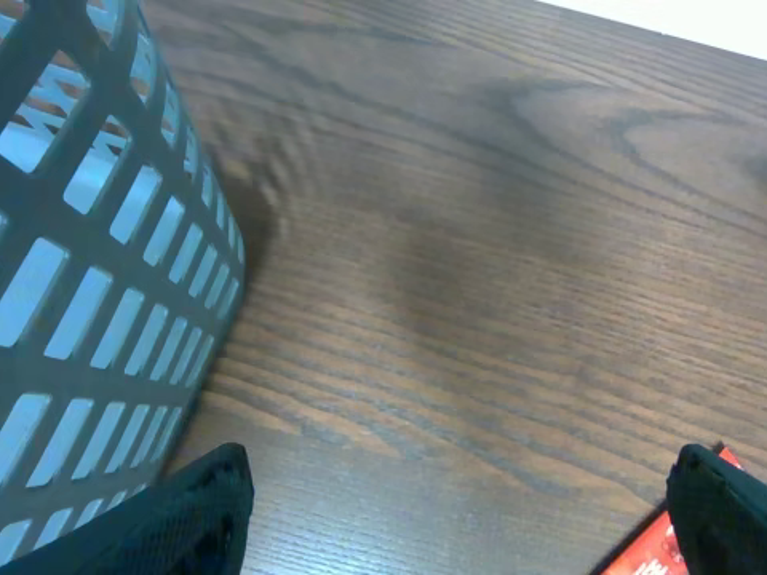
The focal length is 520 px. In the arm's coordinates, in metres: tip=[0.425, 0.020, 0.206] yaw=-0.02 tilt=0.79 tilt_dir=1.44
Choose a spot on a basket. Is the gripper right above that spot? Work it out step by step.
Basket: at (96, 241)
Spot straight below the gripper: (417, 464)
Gap right in the picture ≈ -0.097 m
Gap up in the picture ≈ 0.058 m
Picture right, in the arm's axes = (cos(yaw), sin(yaw)) = (cos(-0.02), sin(-0.02)) = (1.000, -0.020)
Picture up, in the arm's axes = (-sin(yaw), cos(yaw)) = (0.020, 1.000)
Move = gap right × picture right + gap up × picture up = -0.097 × (1.000, -0.020) + 0.058 × (0.020, 1.000) = (-0.096, 0.060) m
New position = tip + move = (0.425, 0.020) + (-0.096, 0.060) = (0.329, 0.080) m
Distance to move = √((-0.096)² + 0.060²) = 0.113 m
Lined up (within 0.02 m)? 0.113 ≥ 0.02, so no
